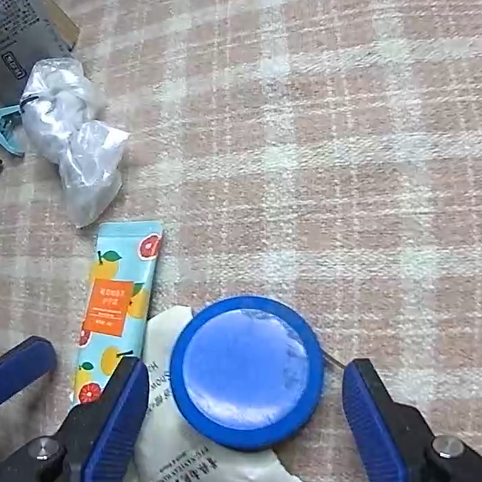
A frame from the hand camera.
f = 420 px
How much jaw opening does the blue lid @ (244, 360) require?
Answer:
4.9 cm
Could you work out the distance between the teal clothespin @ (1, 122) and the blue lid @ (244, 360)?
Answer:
21.0 cm
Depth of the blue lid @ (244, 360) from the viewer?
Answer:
13.0 cm
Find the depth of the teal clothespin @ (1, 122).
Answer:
22.0 cm
